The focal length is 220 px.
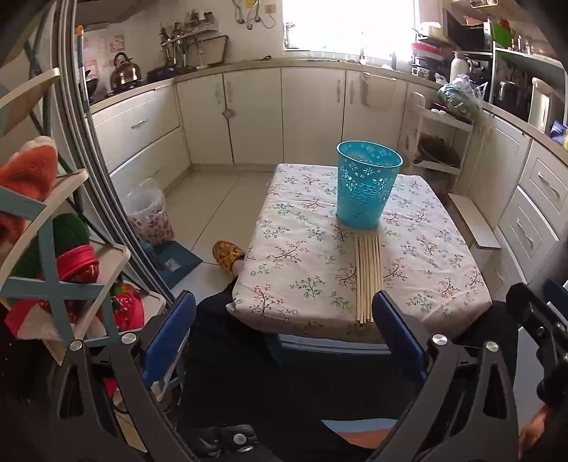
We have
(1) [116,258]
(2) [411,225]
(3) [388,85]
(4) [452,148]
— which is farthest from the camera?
(4) [452,148]

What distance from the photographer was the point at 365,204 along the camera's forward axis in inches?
15.78

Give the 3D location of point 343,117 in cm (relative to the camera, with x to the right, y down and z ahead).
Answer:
(36.1, -66.8, 113.4)

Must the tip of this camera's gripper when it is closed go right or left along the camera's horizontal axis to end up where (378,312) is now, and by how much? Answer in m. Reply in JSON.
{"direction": "right", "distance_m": 0.050}

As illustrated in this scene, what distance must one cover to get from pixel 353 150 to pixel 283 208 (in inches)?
8.15

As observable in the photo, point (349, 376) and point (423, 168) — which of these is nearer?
point (349, 376)

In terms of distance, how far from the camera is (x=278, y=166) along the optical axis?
66.4 cm

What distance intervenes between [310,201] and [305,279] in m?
0.227

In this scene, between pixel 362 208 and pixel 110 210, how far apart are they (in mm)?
595

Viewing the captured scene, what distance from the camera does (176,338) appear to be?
88 millimetres

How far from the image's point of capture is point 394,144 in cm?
115.8

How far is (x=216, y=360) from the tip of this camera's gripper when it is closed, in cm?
22.3

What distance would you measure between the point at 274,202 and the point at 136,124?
103.7 cm

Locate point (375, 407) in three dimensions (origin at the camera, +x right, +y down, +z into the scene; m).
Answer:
(0.288, 0.547, 0.463)

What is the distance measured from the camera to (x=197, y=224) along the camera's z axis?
114.7 centimetres

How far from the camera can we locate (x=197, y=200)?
1313 mm

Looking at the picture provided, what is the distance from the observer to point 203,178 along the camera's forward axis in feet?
4.950

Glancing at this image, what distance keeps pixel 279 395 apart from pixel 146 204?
0.947 m

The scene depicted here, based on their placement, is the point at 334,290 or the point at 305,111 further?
the point at 305,111

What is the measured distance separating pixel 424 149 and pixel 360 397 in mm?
1223

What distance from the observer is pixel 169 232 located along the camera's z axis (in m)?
1.019

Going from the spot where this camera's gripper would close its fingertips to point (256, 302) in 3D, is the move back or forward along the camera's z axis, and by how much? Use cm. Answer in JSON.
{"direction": "forward", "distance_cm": 19.3}

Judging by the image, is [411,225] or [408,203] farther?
[408,203]

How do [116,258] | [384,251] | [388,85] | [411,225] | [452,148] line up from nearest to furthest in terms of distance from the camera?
[116,258] → [384,251] → [411,225] → [388,85] → [452,148]

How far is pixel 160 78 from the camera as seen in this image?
3.607 feet

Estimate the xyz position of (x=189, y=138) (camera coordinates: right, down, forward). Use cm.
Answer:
(-68.1, -67.9, 139.5)

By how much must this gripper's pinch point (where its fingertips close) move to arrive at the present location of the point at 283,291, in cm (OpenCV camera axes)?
(0.1, 6.2, 20.9)
